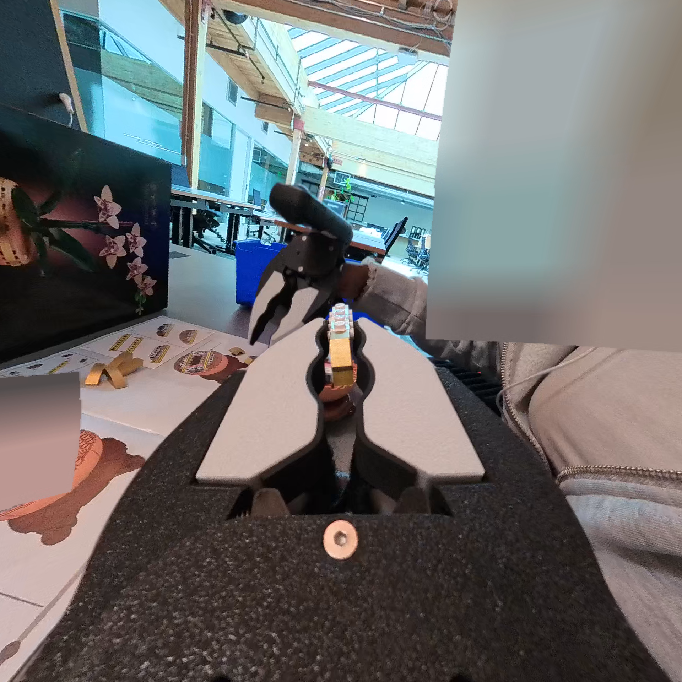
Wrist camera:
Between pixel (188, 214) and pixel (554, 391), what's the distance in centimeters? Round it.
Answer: 363 cm
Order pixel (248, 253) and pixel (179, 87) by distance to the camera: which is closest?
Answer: pixel (248, 253)
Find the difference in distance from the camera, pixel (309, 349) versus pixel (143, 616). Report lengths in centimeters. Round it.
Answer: 6 cm
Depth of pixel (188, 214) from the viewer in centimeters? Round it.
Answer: 307 cm
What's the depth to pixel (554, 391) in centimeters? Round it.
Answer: 25 cm
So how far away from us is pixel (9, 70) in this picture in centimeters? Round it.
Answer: 29 cm
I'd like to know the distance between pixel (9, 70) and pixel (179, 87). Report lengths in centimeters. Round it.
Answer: 584 cm
